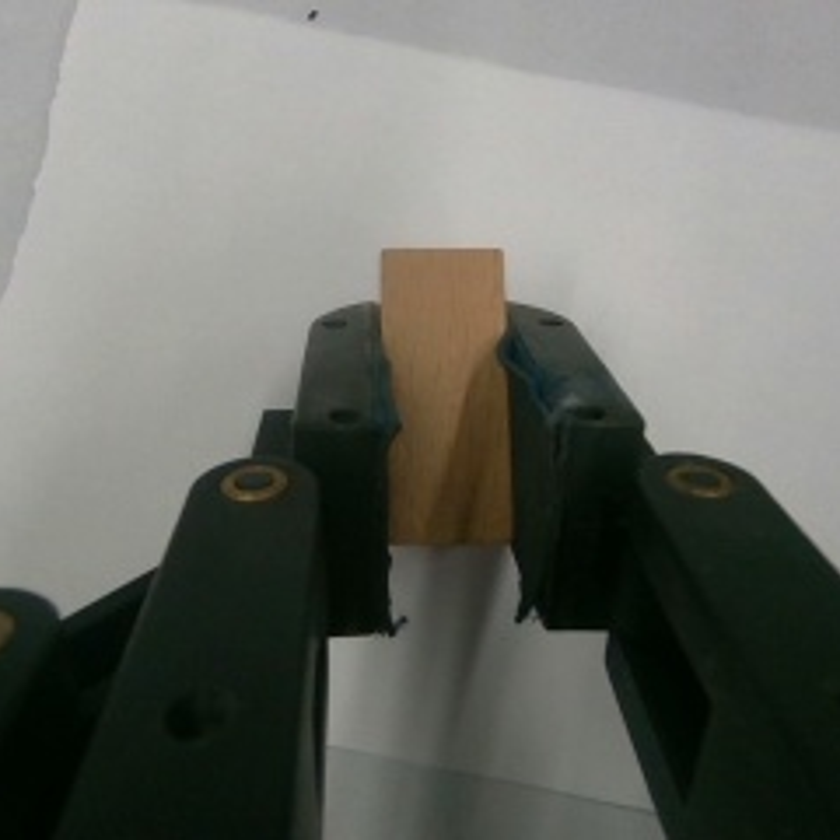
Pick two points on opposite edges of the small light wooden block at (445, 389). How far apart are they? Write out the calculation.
True size ≈ 3.9 cm
Edges: (441, 251), (451, 545)
Apparent size = √((451 − 441)² + (545 − 251)²) = 294 px
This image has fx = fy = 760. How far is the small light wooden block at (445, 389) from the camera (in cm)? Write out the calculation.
Depth = focal length × true size ÷ apparent size = 760 × 3.9 ÷ 294 = 10.1 cm
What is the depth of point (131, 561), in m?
0.108
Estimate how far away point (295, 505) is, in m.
0.074
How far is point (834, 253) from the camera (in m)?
0.116
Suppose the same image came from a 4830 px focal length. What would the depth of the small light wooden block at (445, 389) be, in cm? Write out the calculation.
Depth = focal length × true size ÷ apparent size = 4830 × 3.9 ÷ 294 = 64.1 cm
